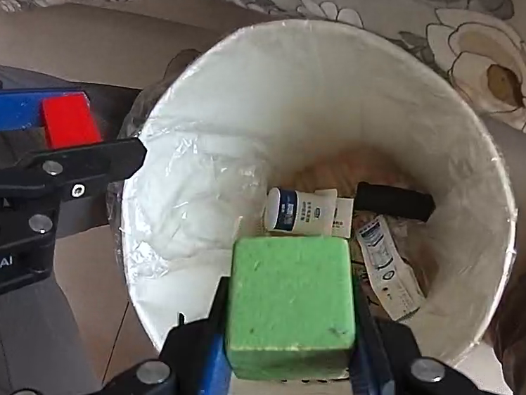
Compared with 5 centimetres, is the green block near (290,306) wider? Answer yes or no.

no

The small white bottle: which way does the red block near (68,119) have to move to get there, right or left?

right

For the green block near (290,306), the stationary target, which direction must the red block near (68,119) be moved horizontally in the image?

right

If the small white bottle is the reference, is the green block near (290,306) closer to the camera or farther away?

closer

